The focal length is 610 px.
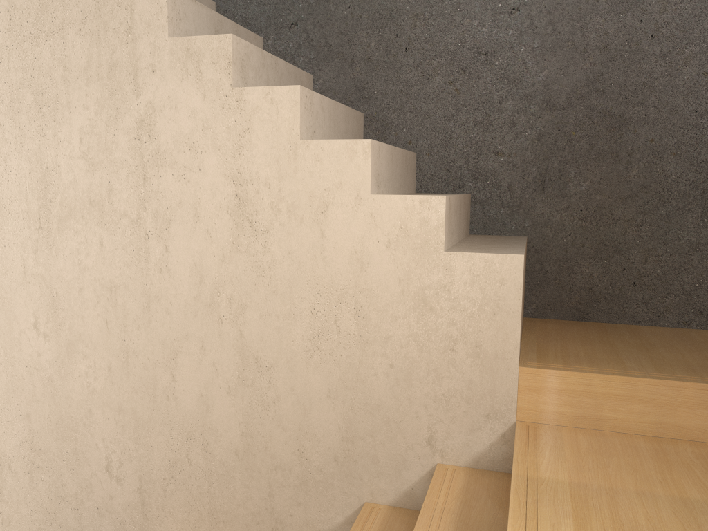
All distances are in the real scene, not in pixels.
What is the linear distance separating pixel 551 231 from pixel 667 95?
0.70 metres

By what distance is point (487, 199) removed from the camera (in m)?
2.71

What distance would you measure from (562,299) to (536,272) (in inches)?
6.3

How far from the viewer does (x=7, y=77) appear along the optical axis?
238 cm

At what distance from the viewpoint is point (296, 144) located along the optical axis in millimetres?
2084

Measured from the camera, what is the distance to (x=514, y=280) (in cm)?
193

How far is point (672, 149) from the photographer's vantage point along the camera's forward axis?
2.48 m

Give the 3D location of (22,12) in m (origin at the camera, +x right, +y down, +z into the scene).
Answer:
(-1.26, -0.96, 2.33)

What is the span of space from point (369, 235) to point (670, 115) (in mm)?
1384

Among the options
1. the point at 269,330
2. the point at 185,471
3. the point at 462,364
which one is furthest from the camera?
the point at 185,471

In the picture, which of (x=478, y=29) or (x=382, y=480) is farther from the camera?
(x=478, y=29)

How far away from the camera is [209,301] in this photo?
2.25 m

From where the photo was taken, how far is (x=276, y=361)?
7.22ft

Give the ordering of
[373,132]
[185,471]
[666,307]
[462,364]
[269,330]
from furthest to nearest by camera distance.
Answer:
[373,132] > [666,307] > [185,471] > [269,330] > [462,364]

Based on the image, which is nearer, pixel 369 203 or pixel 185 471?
pixel 369 203

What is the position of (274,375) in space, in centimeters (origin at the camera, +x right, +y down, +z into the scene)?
(-29, 40, 221)

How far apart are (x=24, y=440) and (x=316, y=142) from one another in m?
1.78

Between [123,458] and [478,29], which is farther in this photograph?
[478,29]

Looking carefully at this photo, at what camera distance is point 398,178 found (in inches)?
96.0

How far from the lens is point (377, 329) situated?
208cm

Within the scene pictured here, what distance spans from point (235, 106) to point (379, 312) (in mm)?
868

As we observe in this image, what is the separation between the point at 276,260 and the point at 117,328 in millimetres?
730

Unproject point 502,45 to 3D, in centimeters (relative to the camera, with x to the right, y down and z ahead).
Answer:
(64, -94, 261)
